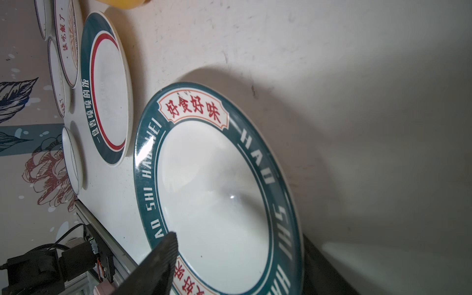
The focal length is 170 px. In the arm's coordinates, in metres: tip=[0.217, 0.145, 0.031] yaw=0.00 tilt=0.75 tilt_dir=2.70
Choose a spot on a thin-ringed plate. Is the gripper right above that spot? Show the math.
Thin-ringed plate: pixel (213, 194)
Spot straight below the gripper: (248, 226)
Gap right in the image ≈ -0.030 m
Gap up in the image ≈ 0.013 m
Image right, in the arm's axes = (cos(yaw), sin(yaw)) = (cos(0.00), sin(0.00)) = (1.000, 0.000)
Image up, in the arm's axes = (-sin(yaw), cos(yaw)) = (0.000, 1.000)
Move = gap right × image right + gap up × image up = -0.030 × (1.000, 0.000) + 0.013 × (0.000, 1.000) = (-0.030, 0.013) m
New position = tip + move = (0.217, 0.145) + (-0.030, 0.013) = (0.187, 0.158) m
Distance to move = √((-0.030)² + 0.013²) = 0.033 m
Lined up (within 0.02 m)? 0.033 ≥ 0.02, so no
